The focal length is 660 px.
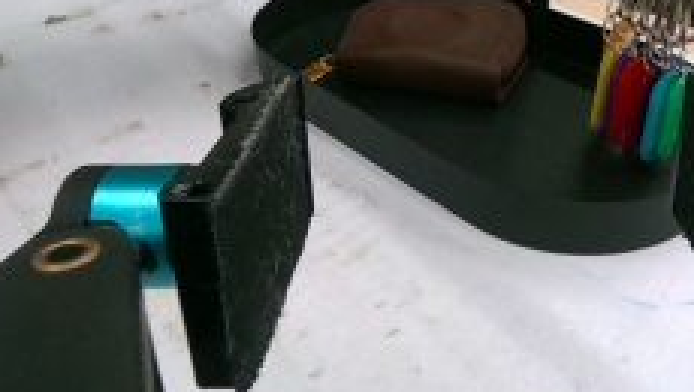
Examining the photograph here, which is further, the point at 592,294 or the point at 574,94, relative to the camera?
the point at 574,94

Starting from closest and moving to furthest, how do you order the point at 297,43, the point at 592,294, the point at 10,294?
the point at 10,294, the point at 592,294, the point at 297,43

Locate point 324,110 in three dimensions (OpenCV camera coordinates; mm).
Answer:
(-11, -45, 346)

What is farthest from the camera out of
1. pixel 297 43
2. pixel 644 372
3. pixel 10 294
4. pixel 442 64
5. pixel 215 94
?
pixel 297 43

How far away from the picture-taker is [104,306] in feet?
0.215

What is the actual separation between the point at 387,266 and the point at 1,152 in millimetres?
226

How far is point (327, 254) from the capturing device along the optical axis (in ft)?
0.943

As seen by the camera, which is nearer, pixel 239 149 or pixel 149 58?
pixel 239 149

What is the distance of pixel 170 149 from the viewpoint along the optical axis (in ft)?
1.186

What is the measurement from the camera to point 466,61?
35.2 centimetres

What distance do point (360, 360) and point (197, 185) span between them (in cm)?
17.9

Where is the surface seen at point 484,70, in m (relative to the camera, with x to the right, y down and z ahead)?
(0.075, -0.068, 0.348)

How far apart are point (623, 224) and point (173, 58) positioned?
0.308 m

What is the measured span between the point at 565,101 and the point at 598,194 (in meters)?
0.083

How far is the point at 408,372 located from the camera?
9.31 inches

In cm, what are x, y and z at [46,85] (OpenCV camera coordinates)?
(-18.2, -6.9, 42.8)

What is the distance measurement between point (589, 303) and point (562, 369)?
3.4 cm

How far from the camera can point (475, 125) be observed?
0.348 m

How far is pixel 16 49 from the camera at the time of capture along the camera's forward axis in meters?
0.469

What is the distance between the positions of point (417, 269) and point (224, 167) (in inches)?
7.92

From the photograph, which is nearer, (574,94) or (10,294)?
(10,294)

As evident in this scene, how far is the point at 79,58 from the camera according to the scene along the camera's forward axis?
452 millimetres

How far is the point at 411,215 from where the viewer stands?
0.300m
